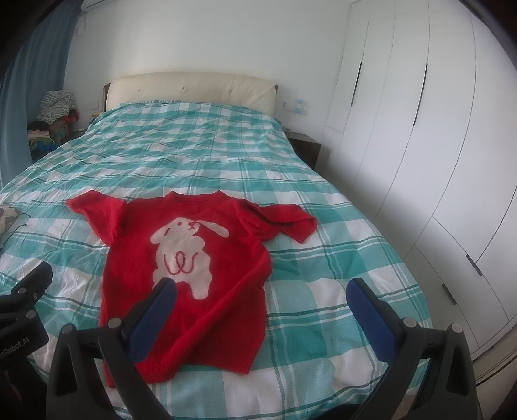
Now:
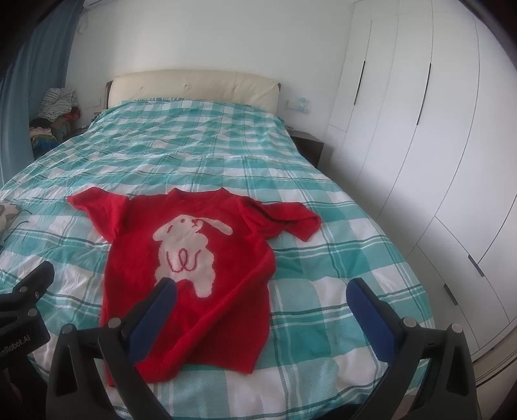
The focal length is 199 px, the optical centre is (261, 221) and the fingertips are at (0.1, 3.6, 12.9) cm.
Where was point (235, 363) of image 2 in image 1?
[232, 364]
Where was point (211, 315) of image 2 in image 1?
[208, 316]
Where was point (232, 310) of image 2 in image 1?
[228, 312]
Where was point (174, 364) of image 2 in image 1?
[172, 365]
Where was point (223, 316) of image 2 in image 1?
[219, 317]
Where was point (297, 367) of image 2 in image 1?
[293, 368]
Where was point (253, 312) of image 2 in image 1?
[249, 313]
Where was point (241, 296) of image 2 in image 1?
[237, 297]
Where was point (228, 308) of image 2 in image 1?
[225, 309]
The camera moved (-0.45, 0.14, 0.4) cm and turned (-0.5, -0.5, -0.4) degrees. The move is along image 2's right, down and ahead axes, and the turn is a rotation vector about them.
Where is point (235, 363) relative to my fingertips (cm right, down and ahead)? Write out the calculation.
Same point in image 1: (232, 364)
Lens distortion: too large to triangulate
Depth by eye ~ 22.1 cm
Right of the camera ~ -3.6 cm
Down from the camera ~ 19.5 cm
From the fingertips = (right, down, depth) - fingertips = (-3.6, 19.5, 22.1) - (0.1, 3.6, 12.9) = (-3.7, 15.9, 9.2) cm
Between the fingers? no
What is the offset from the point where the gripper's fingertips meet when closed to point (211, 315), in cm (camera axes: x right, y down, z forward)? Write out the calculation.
Same point in image 1: (208, 316)
Lens distortion: too large to triangulate
Depth by eye ~ 25.7 cm
Right of the camera ~ -7.2 cm
Down from the camera ~ 13.5 cm
From the fingertips = (right, down, depth) - fingertips = (-7.2, 13.5, 25.7) - (0.1, 3.6, 12.9) = (-7.3, 9.9, 12.8) cm
Between the fingers? no
